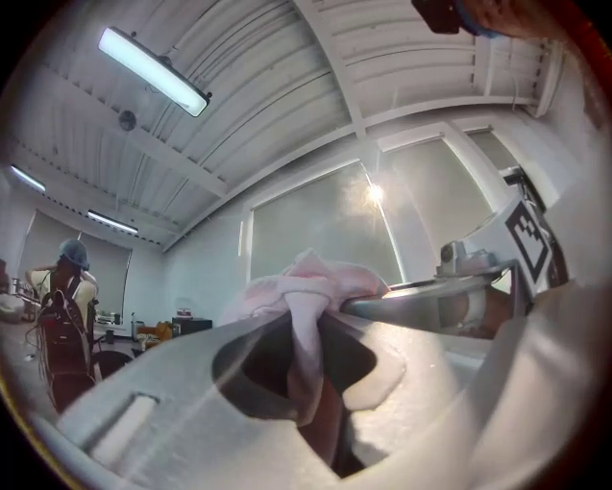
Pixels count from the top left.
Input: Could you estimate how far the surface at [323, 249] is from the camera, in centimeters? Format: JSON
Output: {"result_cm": 128.9}
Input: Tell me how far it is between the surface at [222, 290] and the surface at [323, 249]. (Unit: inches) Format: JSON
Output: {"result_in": 51.4}
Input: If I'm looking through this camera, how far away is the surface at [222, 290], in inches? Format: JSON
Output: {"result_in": 61.9}
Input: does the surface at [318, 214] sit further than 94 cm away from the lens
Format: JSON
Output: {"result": true}
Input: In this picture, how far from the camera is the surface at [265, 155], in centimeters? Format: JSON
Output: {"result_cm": 151.1}
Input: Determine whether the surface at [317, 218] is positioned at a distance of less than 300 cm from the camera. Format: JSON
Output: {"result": true}
